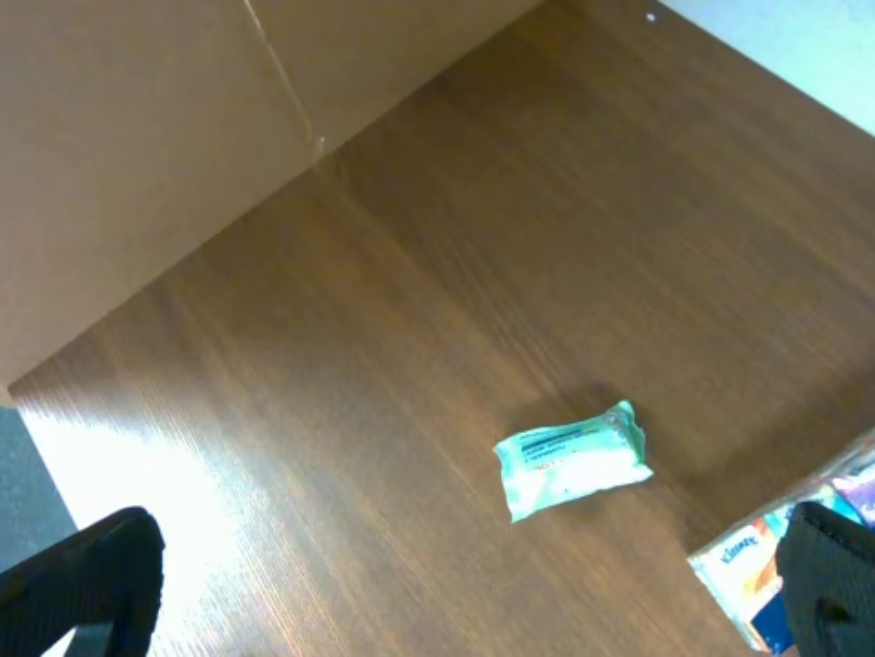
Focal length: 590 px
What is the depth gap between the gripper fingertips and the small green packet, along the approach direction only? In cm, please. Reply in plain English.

Still 29.0 cm.

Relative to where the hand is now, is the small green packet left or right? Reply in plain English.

Right, I think.

